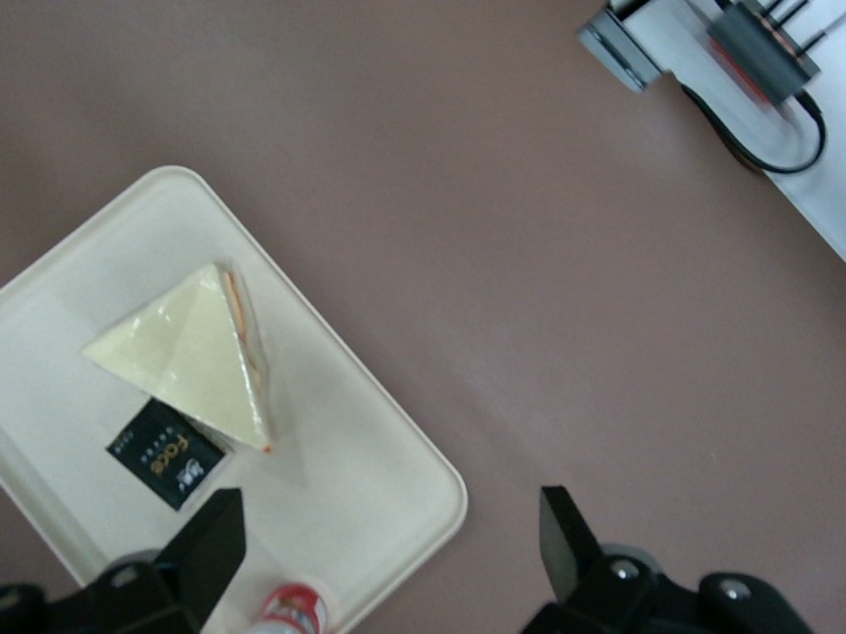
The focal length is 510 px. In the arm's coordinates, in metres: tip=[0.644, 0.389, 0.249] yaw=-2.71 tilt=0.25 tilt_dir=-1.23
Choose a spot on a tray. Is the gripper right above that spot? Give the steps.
Tray: pixel (358, 462)
Going straight down, the gripper lands at: (412, 424)
Gap right in the image ~ -0.043 m
Gap up in the image ~ -0.030 m
Image right, in the arm's axes = (cos(yaw), sin(yaw)) = (cos(-2.71), sin(-2.71)) = (-0.908, -0.418)
Image up, in the arm's axes = (-sin(yaw), cos(yaw)) = (0.418, -0.908)
Move = gap right * image right + gap up * image up = -0.043 * (-0.908, -0.418) + (-0.030) * (0.418, -0.908) = (0.027, 0.045) m
Goal = tip + move = (0.644, 0.389) + (0.027, 0.045) = (0.671, 0.434) m
Length of the move = sqrt(0.027**2 + 0.045**2) = 0.052 m
Lined up (within 0.02 m)? 0.052 >= 0.02, so no
